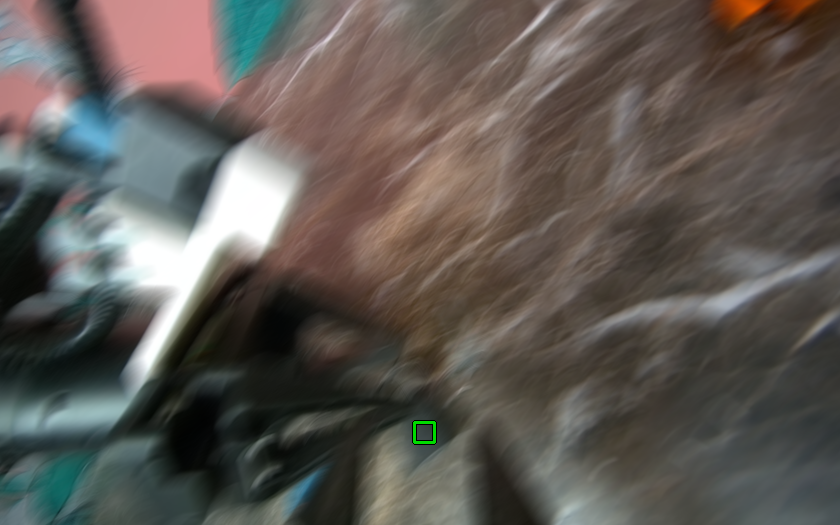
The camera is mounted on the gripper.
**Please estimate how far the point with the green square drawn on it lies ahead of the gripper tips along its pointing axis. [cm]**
4.0 cm

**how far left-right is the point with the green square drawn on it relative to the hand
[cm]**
0.6 cm right

